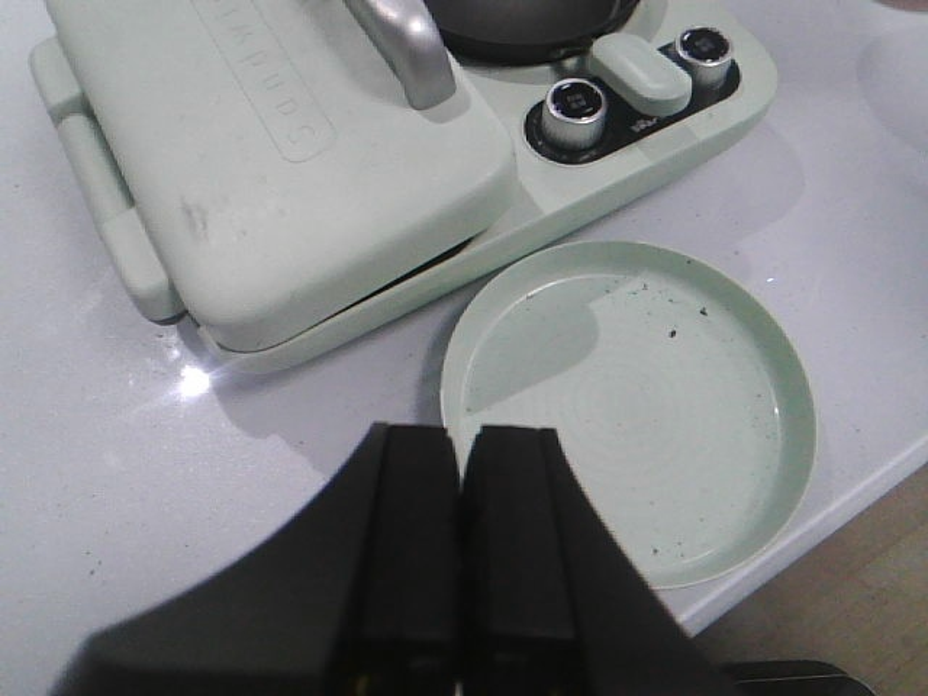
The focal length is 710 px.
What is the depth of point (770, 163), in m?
0.454
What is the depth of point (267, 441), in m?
0.367
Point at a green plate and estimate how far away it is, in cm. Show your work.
Pixel: (669, 383)
Edge pixels: (479, 295), (798, 501)
Size in pixels = √((798 − 479)² + (501 − 295)²) = 380 px
Real size ≈ 18.4 cm
Distance from the camera = focal length × real size / size in pixels = 710 × 18.4 / 380 = 34.4 cm
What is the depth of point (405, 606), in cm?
7.5
